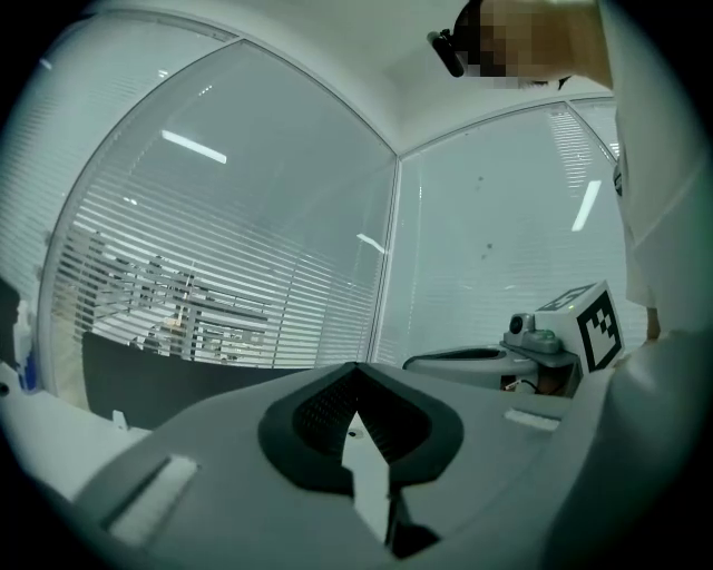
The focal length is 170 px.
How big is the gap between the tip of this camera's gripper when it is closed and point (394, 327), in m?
0.69

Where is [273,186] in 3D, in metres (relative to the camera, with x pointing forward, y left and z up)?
(0.494, 0.286, 0.324)

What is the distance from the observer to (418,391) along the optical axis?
68 millimetres

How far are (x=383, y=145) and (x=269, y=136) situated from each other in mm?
860

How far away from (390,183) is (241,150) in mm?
886

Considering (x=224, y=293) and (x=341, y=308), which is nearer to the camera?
(x=224, y=293)

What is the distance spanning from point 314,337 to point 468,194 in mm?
943

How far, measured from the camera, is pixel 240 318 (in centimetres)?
42.2

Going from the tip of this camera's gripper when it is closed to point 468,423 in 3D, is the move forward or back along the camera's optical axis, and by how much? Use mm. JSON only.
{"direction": "back", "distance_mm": 69}

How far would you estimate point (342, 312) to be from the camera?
0.70 m

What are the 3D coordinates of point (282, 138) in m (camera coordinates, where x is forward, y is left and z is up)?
(0.502, 0.290, 0.554)

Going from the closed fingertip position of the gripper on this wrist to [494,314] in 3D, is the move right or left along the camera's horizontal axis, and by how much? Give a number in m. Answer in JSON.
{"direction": "right", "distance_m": 0.471}

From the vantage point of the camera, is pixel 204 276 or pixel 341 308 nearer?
pixel 204 276

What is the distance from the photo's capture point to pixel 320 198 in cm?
63.1

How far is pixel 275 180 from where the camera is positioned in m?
0.50

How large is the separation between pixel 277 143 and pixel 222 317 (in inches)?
25.00

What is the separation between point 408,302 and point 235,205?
0.76 metres

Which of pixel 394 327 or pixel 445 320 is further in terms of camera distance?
pixel 394 327

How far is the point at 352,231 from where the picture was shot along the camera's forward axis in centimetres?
75.2

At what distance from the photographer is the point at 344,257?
2.351ft

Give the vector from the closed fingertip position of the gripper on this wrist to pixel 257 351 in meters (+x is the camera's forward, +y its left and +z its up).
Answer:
(0.339, 0.312, -0.160)

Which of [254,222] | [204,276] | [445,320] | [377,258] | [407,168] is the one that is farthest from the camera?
[407,168]

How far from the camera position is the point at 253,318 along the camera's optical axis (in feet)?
1.48

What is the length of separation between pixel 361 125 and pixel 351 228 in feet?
2.51

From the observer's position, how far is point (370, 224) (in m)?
0.85

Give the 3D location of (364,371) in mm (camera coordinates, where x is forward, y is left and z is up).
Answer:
(95, -4, -55)

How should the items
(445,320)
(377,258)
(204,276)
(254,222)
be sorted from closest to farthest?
(204,276), (254,222), (445,320), (377,258)
